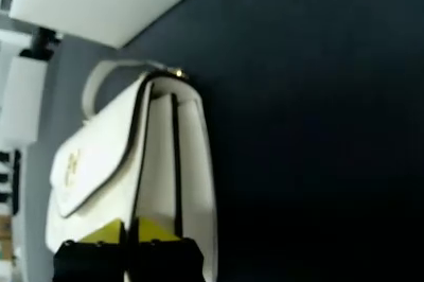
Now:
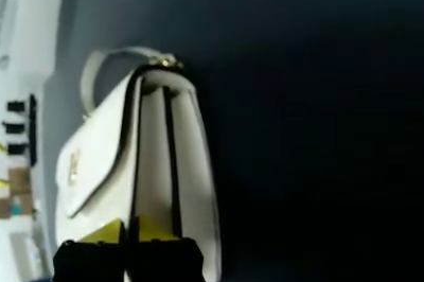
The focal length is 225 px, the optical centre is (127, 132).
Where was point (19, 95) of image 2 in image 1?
[5, 147]
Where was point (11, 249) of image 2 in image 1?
out of view
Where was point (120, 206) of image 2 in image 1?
moved
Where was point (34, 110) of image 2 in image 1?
[18, 163]
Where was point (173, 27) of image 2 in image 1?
hidden
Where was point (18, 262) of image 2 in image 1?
out of view
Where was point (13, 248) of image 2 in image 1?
out of view
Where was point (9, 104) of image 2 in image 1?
out of view
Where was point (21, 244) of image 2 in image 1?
out of view
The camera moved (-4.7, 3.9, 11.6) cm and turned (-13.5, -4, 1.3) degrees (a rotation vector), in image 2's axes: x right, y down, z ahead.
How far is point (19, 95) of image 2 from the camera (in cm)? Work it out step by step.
In image 1: (5, 147)
Lens distortion: too large to triangulate
Depth by eye ~ 219.6 cm
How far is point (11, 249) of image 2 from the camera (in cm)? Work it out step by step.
In image 1: out of view, so can't triangulate
Depth by eye ~ 255.7 cm
